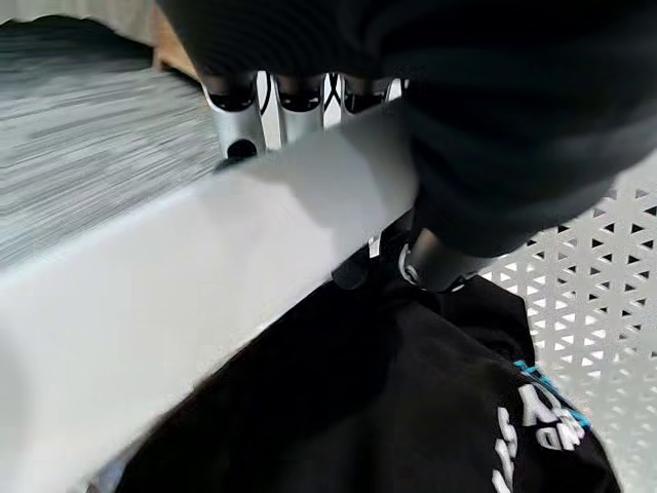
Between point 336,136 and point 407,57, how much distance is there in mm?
21

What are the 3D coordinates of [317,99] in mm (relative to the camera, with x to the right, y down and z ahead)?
(-5, -53, 103)

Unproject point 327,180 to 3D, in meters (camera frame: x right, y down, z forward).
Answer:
(-0.001, -0.019, 0.073)

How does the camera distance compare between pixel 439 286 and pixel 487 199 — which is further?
pixel 439 286

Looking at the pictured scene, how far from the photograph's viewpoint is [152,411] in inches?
2.31

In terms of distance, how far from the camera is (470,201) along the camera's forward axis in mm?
73

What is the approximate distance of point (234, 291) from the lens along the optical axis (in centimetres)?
6.4

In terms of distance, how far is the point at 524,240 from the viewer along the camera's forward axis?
0.080 m

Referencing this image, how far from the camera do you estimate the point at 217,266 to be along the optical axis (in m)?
0.062

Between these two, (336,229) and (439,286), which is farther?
(439,286)

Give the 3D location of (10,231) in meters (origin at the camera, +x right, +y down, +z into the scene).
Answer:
(-0.771, -0.077, 0.751)

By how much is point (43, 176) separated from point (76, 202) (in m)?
0.135

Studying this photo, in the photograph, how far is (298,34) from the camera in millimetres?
60

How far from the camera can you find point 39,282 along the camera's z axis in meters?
0.048

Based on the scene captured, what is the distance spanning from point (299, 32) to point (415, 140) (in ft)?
0.113

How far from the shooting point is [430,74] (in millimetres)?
62

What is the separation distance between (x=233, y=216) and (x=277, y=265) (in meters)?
0.014

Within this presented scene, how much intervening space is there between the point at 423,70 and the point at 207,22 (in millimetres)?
42

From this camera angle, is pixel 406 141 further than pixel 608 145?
Yes

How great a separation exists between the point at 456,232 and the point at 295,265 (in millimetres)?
43

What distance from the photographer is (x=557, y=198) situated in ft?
0.221

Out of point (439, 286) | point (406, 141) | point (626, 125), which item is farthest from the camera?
point (439, 286)

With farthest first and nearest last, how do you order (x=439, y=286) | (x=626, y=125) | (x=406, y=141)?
(x=439, y=286) > (x=406, y=141) > (x=626, y=125)
